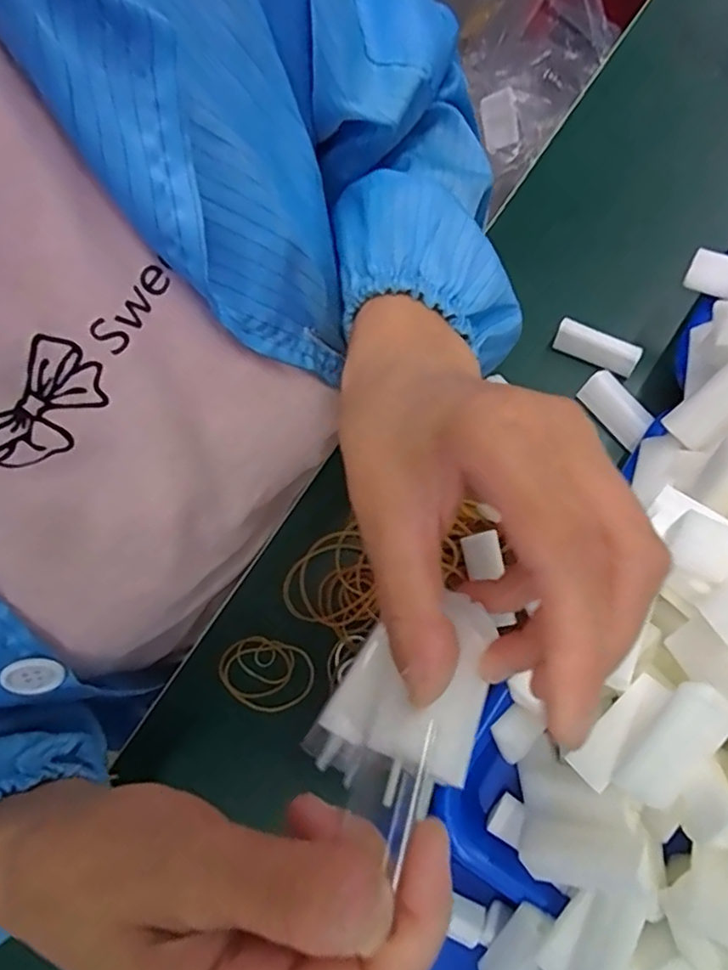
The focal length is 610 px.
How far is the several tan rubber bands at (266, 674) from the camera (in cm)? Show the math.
Endpoints: (217, 673), (315, 673)
Actual size: about 5.0 cm
Size in the image = 315 - 217 = 98 px
Depth = focal length * actual size / size in the image = 610 * 5.0 / 98 = 31.1 cm
